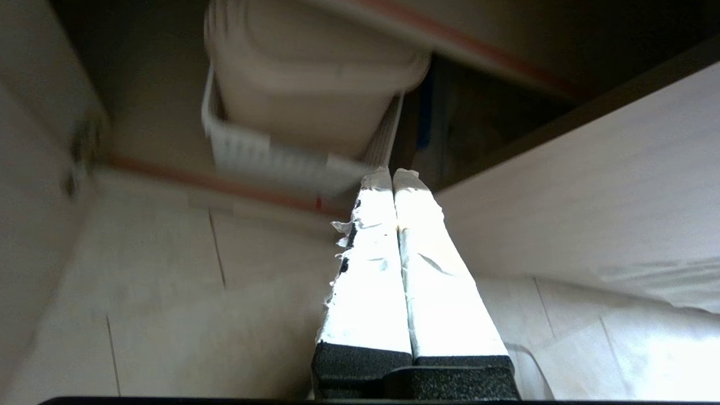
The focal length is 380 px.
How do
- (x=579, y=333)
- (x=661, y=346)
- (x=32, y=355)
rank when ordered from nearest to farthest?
(x=32, y=355), (x=579, y=333), (x=661, y=346)

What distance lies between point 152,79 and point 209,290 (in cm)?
38.5

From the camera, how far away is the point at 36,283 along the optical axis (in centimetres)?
48.1

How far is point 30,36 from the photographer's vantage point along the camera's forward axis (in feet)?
1.129

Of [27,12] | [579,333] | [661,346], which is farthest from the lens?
[661,346]

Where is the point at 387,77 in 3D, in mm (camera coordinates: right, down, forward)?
(30, -139, 419)

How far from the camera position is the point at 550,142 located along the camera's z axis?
0.258 m

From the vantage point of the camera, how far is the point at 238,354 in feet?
2.175

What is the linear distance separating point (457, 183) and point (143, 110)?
0.554 m

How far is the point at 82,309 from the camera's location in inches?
23.39

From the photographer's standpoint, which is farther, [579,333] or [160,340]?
[579,333]

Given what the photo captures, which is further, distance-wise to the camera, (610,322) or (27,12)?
(610,322)

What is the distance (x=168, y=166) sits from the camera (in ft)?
2.061

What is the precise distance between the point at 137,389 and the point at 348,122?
0.540m

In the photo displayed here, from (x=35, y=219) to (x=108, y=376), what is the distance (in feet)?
0.985

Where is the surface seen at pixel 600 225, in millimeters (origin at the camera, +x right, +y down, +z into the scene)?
(267, 26, 413)

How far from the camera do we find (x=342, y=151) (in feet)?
1.970

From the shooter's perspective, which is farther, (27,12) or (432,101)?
(432,101)

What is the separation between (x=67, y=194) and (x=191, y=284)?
250mm

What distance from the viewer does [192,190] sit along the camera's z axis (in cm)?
59.3

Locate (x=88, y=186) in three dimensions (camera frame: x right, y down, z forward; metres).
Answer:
(-0.401, -0.023, 0.547)

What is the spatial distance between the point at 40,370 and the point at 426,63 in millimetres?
706

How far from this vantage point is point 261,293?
2.311ft
